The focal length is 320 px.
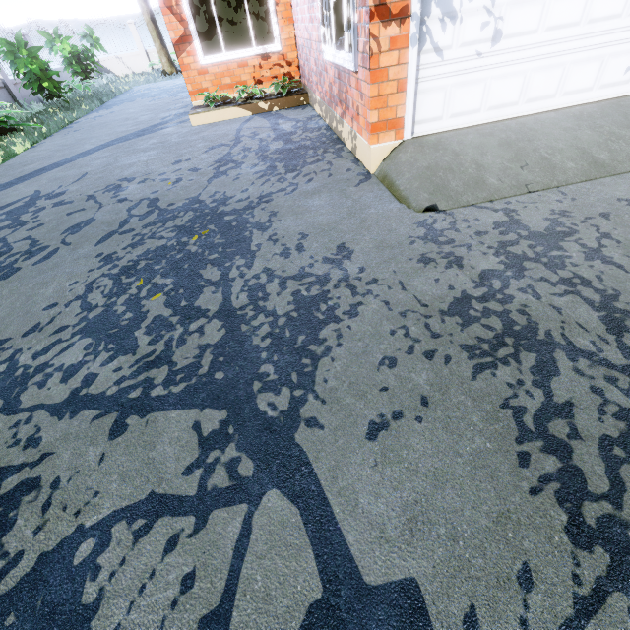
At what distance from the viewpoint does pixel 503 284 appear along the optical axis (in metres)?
2.35

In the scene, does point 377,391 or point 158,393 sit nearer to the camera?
point 377,391

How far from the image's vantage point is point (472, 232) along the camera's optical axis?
2.88 m

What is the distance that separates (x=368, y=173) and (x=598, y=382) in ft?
11.3

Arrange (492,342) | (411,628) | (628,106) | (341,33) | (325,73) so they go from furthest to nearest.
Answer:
(341,33), (325,73), (628,106), (492,342), (411,628)

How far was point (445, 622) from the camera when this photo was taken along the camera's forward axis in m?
1.14

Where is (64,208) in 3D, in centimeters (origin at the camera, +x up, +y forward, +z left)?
(160, 472, 375)

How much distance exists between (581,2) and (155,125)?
881cm

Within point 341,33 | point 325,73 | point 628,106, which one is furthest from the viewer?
point 341,33

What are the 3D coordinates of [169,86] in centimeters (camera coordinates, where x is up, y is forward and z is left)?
(1051, 1446, 667)

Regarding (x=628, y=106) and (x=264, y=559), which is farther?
(x=628, y=106)

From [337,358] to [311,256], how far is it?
48.6 inches

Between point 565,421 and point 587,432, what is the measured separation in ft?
0.30

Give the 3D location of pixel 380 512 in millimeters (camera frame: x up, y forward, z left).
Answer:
(-882, 1408, -293)

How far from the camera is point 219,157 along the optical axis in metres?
5.58

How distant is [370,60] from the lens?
334 cm

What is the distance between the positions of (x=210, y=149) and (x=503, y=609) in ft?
22.9

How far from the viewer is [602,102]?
3996 millimetres

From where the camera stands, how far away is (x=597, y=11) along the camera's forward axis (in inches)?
138

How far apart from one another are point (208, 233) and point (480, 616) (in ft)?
11.8

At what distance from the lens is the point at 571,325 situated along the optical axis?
2004mm

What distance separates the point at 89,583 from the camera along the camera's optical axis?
1.36m

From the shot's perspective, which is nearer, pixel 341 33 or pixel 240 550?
pixel 240 550
